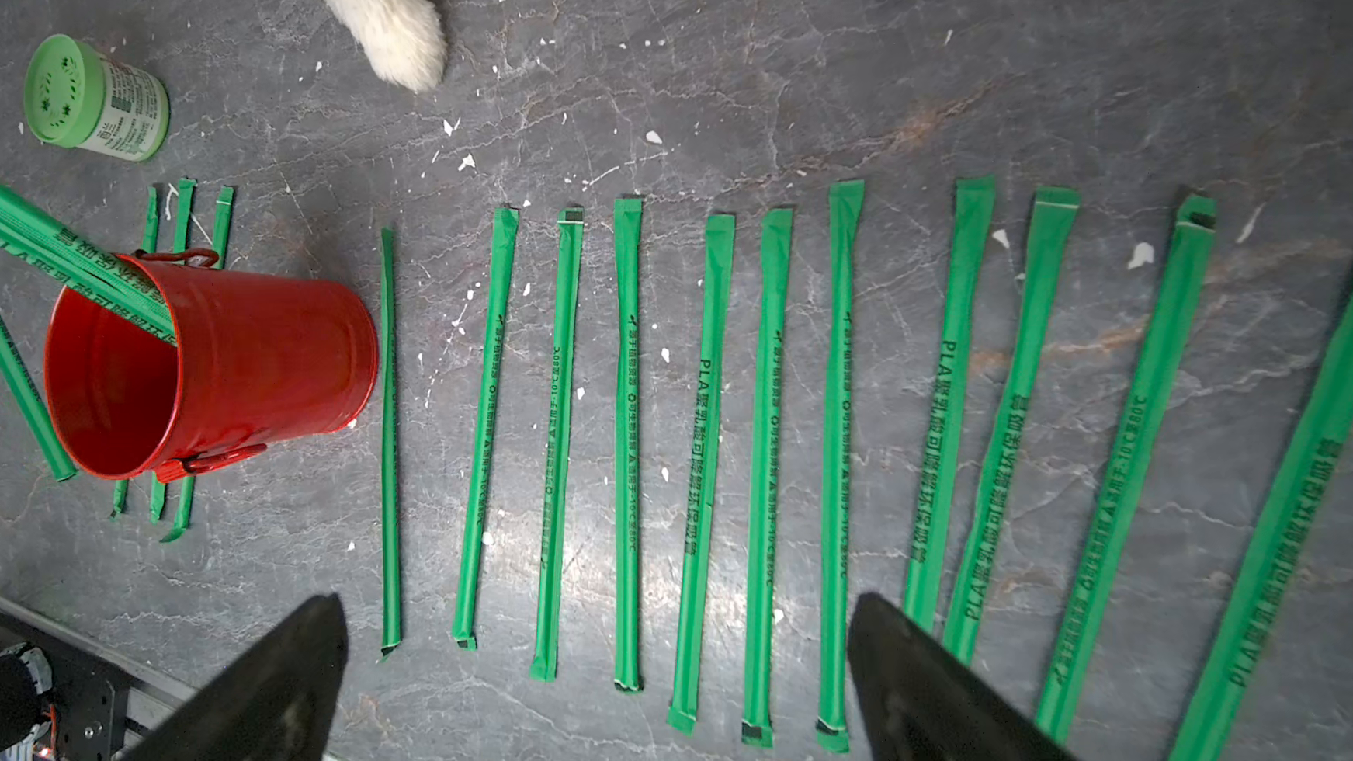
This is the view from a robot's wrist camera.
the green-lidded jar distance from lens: 13.5 inches
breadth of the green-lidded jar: 2.3 inches
